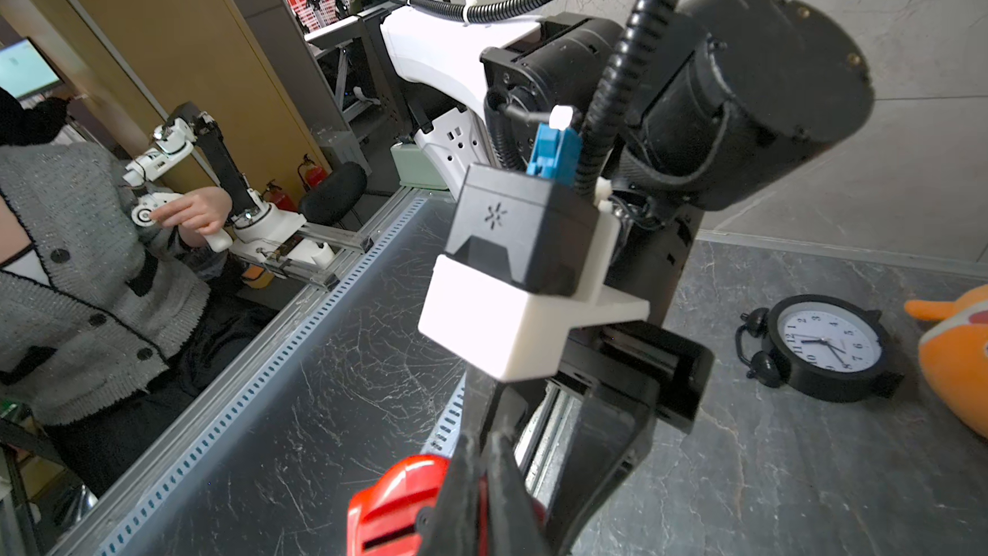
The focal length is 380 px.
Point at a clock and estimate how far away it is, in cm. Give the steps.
Location: (825, 340)
Edge pixels: (808, 395), (834, 298)
Apparent size = sqrt((834 - 808)^2 + (395 - 298)^2) = 100 px
Real size: about 11.0 cm
Depth = focal length * real size / apparent size = 380 * 11.0 / 100 = 41.8 cm
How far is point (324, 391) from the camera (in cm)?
60.3
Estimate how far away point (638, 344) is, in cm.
14.8
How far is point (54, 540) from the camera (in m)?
0.576
